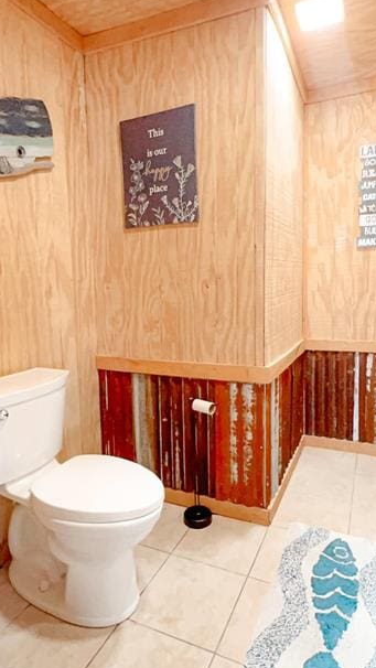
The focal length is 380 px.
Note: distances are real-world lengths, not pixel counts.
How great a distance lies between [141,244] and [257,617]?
63.7 inches

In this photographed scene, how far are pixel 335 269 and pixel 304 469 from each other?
129cm

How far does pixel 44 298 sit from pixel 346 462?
2.04 meters

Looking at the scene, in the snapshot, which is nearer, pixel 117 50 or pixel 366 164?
pixel 117 50

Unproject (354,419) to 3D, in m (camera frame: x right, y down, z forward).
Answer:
(1.11, 0.57, 2.51)

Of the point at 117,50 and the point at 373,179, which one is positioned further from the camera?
the point at 373,179

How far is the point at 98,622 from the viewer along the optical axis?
1317mm

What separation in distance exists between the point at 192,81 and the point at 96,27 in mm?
582

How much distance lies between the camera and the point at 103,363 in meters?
2.12

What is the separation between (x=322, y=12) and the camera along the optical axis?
170 cm

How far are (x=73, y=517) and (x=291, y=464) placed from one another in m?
1.49

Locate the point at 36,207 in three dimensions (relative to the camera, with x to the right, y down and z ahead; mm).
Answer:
(-674, -566, 1735)

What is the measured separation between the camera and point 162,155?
5.87ft

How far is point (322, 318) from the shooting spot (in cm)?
254

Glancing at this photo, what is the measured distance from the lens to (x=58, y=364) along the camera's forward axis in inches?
74.5

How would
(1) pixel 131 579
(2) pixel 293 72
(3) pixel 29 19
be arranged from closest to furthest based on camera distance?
(1) pixel 131 579, (3) pixel 29 19, (2) pixel 293 72

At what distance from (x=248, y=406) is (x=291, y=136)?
1.48 metres

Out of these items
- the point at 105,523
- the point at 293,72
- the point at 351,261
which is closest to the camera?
the point at 105,523

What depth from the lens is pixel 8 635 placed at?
4.30 feet

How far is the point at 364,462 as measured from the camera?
7.87 ft

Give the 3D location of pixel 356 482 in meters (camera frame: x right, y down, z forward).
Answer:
(0.97, 0.85, 2.17)

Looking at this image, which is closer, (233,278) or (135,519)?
(135,519)

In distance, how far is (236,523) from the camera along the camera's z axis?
6.07 feet
